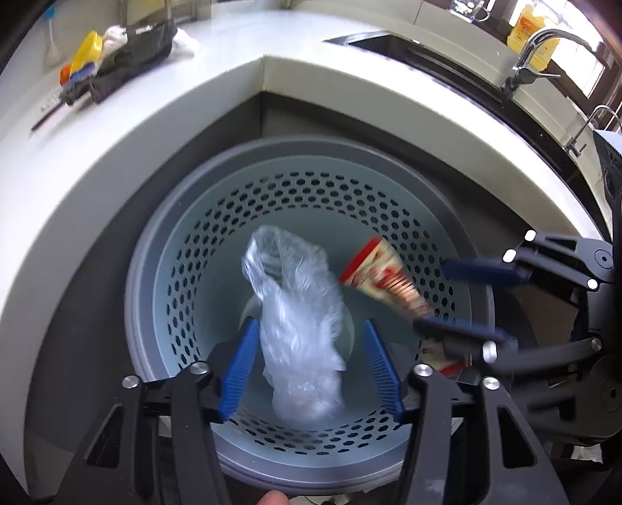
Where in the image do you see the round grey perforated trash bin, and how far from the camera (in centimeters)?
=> (390, 193), 21.7 centimeters
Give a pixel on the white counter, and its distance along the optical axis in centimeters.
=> (217, 87), 12.7 centimeters
